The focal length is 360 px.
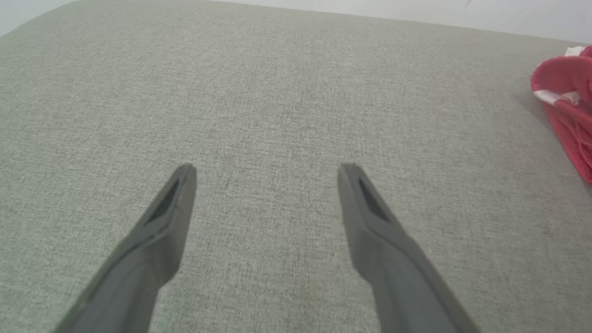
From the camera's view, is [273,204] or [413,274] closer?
[413,274]

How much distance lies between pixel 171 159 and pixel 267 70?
0.129m

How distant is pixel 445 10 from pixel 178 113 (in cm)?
55.0

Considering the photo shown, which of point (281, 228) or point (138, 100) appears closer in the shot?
point (281, 228)

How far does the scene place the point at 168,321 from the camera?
0.535ft

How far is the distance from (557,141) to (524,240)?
0.103 metres

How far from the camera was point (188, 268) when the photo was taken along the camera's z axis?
0.181 metres

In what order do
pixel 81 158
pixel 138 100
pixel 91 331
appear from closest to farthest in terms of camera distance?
1. pixel 91 331
2. pixel 81 158
3. pixel 138 100

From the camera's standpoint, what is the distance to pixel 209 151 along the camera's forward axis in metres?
0.238

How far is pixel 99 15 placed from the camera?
40.9cm

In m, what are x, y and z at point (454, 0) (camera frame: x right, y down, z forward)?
(0.266, -0.279, 0.614)

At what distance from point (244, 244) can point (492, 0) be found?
2.084ft

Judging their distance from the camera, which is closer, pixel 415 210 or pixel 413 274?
pixel 413 274

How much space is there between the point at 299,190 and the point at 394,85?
0.145 m

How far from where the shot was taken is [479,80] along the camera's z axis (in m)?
0.329

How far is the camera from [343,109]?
0.915 ft

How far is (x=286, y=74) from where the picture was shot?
12.24 inches

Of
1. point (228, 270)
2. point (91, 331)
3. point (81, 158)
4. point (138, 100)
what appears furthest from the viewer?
point (138, 100)

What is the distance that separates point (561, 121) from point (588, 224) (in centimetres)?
9.4

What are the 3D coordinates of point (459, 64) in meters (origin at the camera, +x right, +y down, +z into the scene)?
(0.155, -0.097, 0.350)

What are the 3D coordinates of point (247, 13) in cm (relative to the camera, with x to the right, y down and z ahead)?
(-5.9, -18.7, 43.0)

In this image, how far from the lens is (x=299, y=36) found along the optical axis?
377 mm

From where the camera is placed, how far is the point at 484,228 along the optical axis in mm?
215
